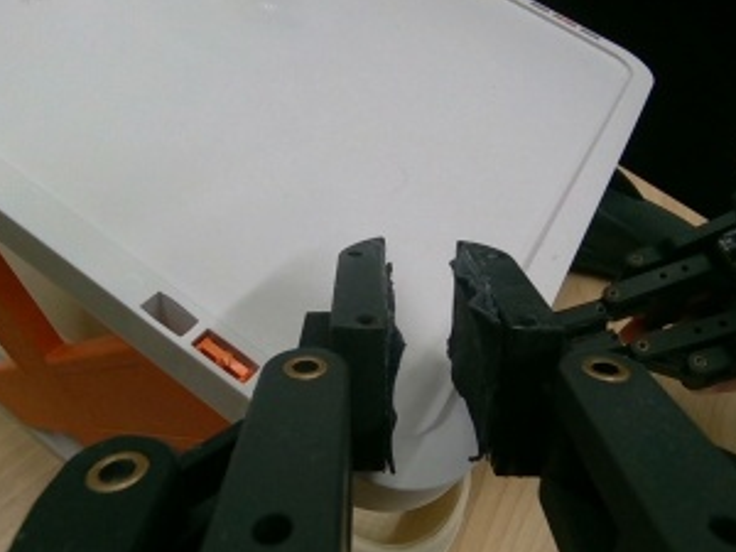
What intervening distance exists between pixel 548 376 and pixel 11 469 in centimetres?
24.3

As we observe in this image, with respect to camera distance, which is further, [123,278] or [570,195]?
[570,195]

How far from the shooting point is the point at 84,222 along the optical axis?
0.347 ft

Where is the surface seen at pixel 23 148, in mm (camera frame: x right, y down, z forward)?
(-71, -26, 109)

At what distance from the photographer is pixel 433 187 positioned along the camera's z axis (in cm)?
14.9

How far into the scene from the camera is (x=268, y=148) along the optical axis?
0.465 feet

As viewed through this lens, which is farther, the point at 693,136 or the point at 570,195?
the point at 693,136

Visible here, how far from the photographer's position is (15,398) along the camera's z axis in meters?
0.203

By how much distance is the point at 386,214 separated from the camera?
0.138 meters

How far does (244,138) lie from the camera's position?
0.141m

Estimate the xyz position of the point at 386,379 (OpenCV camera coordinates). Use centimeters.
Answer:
(0.3, 1.5, 7.5)

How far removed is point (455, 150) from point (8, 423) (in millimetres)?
226

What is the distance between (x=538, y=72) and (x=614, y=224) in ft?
0.651

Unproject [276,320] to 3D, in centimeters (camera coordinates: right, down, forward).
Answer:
(-1.8, 0.9, 10.6)

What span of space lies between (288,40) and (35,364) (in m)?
0.128

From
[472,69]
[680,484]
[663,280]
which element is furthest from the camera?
[663,280]

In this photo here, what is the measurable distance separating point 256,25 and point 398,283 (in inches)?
4.51

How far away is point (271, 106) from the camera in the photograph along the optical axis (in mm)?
153

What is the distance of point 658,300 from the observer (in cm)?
24.9

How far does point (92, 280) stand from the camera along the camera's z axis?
0.099 meters

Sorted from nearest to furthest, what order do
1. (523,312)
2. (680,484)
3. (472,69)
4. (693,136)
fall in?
(680,484), (523,312), (472,69), (693,136)

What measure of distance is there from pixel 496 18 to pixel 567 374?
0.210 m

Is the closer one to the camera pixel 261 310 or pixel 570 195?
pixel 261 310
